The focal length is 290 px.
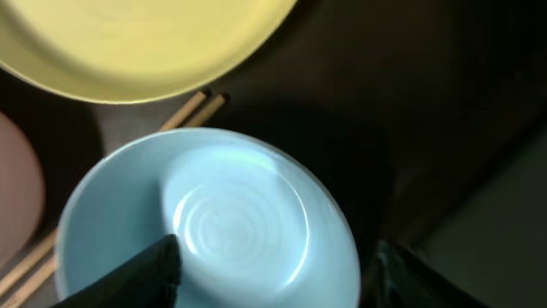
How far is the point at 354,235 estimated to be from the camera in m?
0.15

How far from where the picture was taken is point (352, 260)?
108 mm

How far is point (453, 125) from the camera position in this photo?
0.464 ft

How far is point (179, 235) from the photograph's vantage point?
0.15m

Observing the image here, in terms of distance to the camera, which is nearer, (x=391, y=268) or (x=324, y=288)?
(x=391, y=268)

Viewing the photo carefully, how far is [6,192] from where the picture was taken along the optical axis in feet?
0.53

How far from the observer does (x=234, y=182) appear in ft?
0.47

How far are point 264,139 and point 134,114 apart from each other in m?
0.07

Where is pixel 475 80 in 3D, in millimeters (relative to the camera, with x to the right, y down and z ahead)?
(96, -35, 137)

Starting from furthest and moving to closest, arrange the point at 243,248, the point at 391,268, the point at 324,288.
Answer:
the point at 243,248 > the point at 324,288 > the point at 391,268

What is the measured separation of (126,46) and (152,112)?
0.03m

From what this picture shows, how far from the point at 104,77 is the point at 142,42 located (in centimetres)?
2.6

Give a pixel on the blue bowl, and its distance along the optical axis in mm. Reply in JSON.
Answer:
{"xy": [232, 210], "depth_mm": 151}

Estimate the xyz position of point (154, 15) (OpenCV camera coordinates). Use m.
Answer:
(-0.056, -0.066, 0.138)

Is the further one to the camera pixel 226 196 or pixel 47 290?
pixel 47 290

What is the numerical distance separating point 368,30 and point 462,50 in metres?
0.04

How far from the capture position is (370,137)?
145 mm

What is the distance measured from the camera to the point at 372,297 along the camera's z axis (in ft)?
0.51
